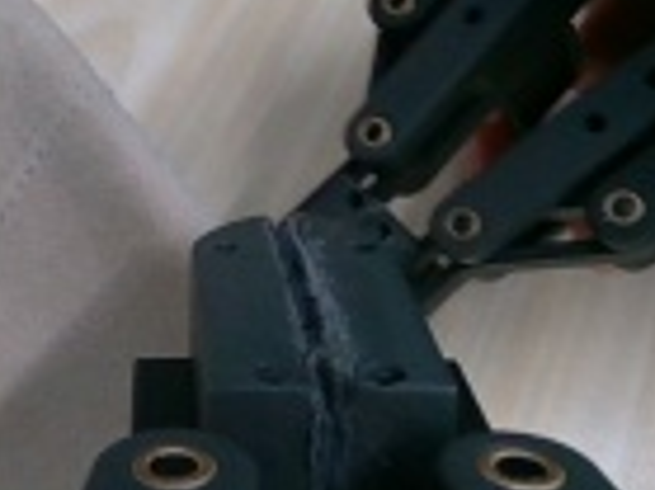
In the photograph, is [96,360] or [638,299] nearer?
[96,360]

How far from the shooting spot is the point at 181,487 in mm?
69

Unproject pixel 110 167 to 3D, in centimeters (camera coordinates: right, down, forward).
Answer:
(-3.9, -1.4, 18.1)

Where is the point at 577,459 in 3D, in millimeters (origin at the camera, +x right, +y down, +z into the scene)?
(18, 15, 76)

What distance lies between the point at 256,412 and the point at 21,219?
0.109 meters

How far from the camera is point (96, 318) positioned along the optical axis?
6.84 inches

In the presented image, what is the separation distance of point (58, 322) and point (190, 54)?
82mm

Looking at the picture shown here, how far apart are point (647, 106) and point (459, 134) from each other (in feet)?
0.102

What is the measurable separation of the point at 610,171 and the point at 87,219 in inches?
3.44

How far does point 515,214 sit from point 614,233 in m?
0.014

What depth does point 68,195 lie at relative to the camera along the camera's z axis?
0.180 metres

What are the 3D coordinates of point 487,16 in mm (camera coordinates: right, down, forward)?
(24, -35, 163)

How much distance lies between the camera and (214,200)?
206mm

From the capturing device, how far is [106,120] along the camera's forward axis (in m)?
0.184

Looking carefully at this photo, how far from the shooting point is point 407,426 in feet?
0.269

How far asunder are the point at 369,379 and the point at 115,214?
0.106 metres

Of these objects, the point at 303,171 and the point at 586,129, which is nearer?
the point at 586,129

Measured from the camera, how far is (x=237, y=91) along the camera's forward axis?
22.7 centimetres

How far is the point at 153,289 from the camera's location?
17.8 centimetres

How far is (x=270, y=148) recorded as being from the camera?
220 mm
